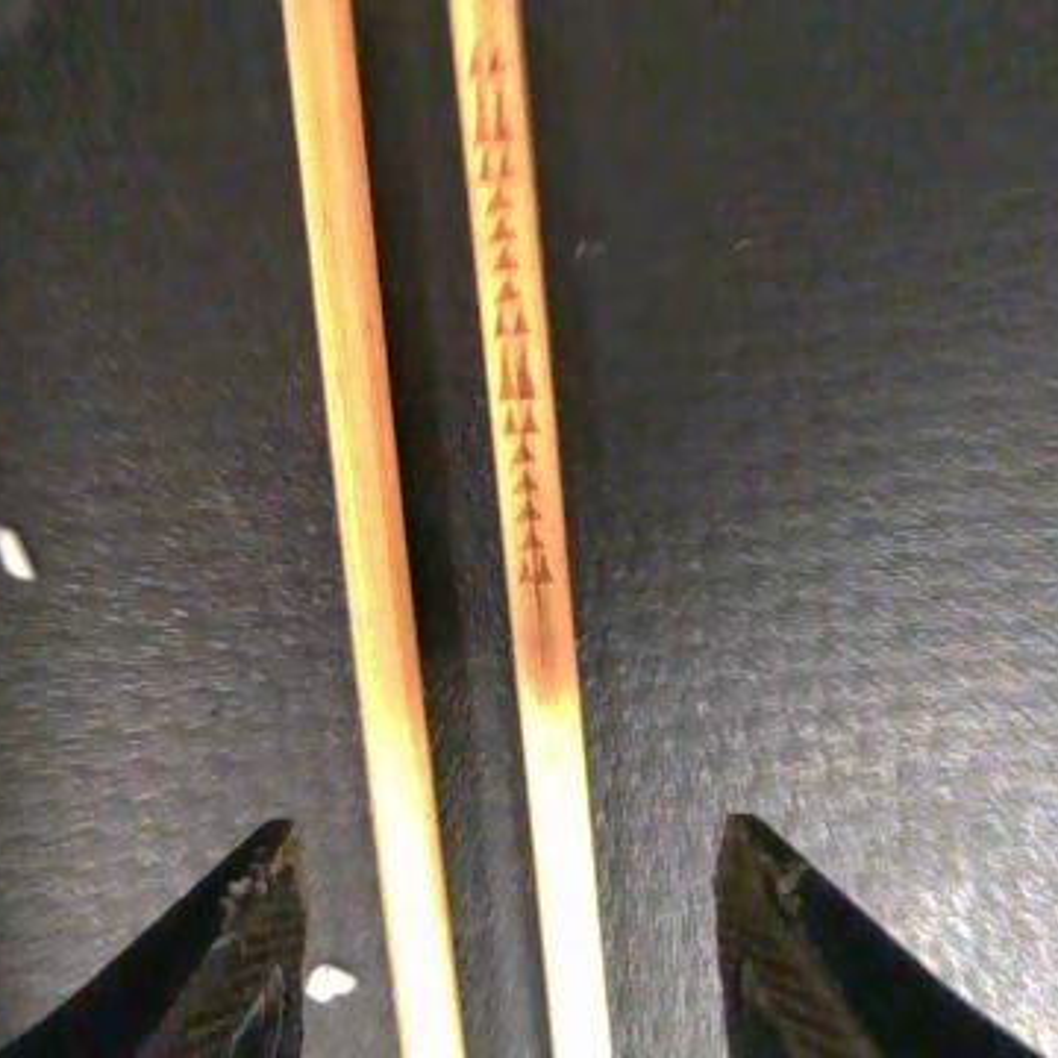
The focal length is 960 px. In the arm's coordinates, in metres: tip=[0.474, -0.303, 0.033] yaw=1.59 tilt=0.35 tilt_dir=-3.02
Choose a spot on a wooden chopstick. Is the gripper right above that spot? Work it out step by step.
Wooden chopstick: at (330, 104)
Spot straight below the gripper: (522, 761)
Offset right in the image ≈ -0.024 m
Offset up in the image ≈ 0.083 m
Image right, in the arm's axes = (cos(yaw), sin(yaw)) = (cos(1.59), sin(1.59)) = (-0.019, 1.000)
Image up, in the arm's axes = (-sin(yaw), cos(yaw)) = (-1.000, -0.019)
Move = offset right × image right + offset up × image up = -0.024 × (-0.019, 1.000) + 0.083 × (-1.000, -0.019) = (-0.083, -0.026) m
Target = tip + move = (0.474, -0.303) + (-0.083, -0.026) = (0.391, -0.329) m
Length of the move = √((-0.083)² + (-0.026)²) = 0.087 m
Lined up (within 0.02 m)? 0.087 ≥ 0.02, so no
